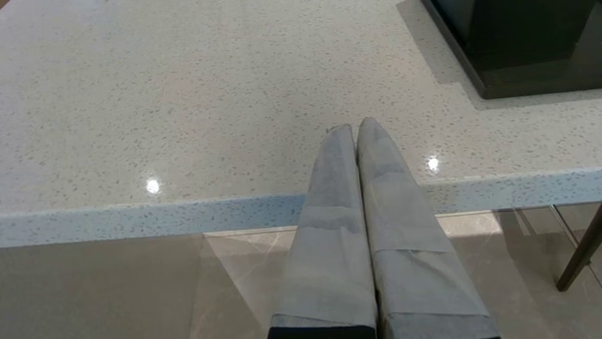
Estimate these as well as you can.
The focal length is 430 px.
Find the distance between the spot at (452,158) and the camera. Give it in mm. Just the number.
255
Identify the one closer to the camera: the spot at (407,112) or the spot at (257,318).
spot at (407,112)
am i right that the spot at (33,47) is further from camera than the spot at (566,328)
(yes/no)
no
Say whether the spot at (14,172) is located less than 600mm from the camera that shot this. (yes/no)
yes
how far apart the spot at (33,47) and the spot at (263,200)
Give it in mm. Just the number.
283
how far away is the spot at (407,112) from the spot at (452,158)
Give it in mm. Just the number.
50
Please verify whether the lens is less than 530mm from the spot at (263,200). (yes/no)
yes
